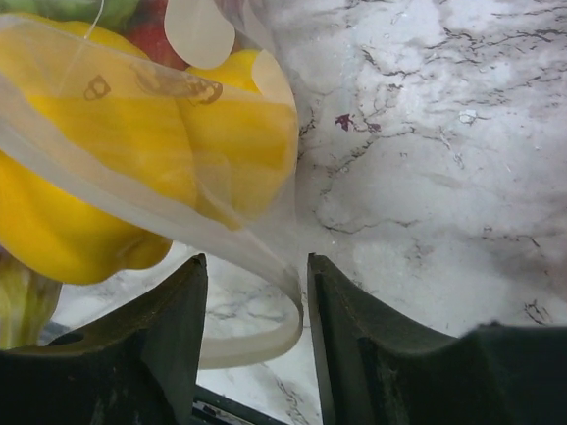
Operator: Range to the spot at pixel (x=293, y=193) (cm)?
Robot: 23.5 cm.
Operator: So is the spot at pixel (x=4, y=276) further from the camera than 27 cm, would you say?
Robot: No.
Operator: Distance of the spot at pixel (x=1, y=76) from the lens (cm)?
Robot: 7.7 cm.
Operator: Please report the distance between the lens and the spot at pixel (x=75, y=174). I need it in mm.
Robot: 86 mm.
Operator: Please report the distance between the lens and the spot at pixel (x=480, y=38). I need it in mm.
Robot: 180 mm.
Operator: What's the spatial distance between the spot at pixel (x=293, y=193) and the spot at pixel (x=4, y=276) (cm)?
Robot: 15.0 cm.
